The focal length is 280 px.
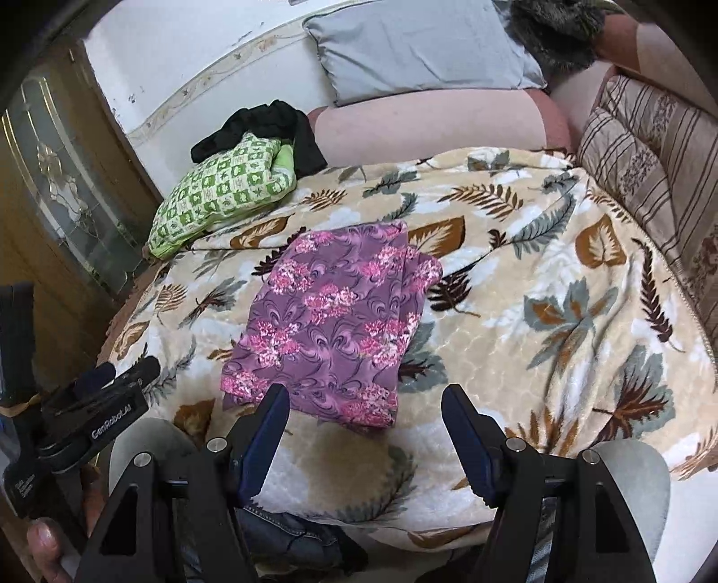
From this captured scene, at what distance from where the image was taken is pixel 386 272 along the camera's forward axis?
323 mm

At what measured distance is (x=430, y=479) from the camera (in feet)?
0.758

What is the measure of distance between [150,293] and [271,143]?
0.559m

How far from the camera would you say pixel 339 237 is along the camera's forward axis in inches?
15.04

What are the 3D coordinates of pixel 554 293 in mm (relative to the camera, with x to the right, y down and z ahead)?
(255, -33, 299)

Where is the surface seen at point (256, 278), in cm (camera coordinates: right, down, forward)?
(-20.0, -7.6, 50.4)

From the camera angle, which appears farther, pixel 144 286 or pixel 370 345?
pixel 144 286

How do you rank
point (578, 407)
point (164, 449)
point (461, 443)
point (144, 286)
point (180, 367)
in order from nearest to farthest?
1. point (461, 443)
2. point (578, 407)
3. point (164, 449)
4. point (180, 367)
5. point (144, 286)

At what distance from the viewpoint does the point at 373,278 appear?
0.337 meters

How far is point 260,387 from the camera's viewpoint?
29.3 cm

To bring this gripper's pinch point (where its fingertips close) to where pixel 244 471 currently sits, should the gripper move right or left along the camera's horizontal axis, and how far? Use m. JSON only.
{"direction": "left", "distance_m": 0.038}

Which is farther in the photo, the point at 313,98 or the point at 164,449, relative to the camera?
the point at 313,98

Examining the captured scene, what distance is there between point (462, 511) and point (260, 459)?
0.750 feet

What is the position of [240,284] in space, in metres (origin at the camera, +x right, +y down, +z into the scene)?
(-0.235, -0.065, 0.504)

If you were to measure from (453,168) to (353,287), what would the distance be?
1.551ft

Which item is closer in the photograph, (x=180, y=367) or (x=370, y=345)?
(x=370, y=345)

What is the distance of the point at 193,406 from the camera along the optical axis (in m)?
0.343

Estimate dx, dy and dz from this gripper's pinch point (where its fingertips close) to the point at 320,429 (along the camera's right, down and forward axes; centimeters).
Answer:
(-4.6, 8.7, 15.8)

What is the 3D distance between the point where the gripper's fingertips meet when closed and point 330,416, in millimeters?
155

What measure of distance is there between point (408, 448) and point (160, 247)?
849 millimetres

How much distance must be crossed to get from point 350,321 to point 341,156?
54.8 cm

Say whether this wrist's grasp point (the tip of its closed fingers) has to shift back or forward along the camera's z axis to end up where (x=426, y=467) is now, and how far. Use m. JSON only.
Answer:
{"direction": "forward", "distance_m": 0.109}

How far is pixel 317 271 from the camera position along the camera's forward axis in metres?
0.378

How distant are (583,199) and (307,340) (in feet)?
1.906

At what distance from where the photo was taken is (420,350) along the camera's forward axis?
1.051 feet

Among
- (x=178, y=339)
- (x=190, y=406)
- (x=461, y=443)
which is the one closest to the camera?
(x=461, y=443)

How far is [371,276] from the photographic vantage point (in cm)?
33.8
